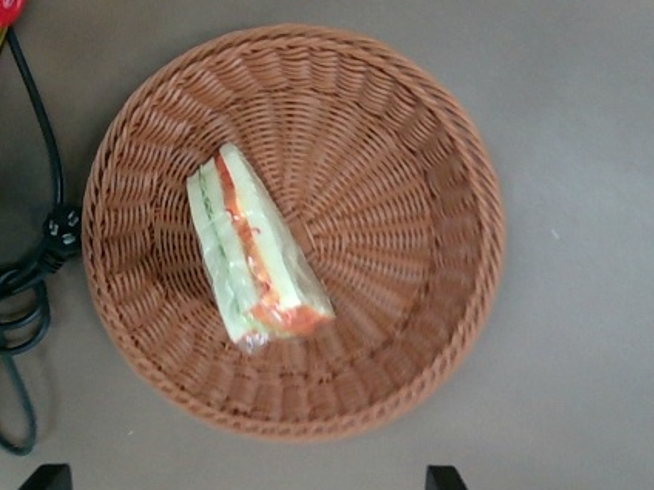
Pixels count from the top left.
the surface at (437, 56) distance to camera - 44.9 cm
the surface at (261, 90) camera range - 44.0 cm
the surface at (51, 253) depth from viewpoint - 45.4 cm
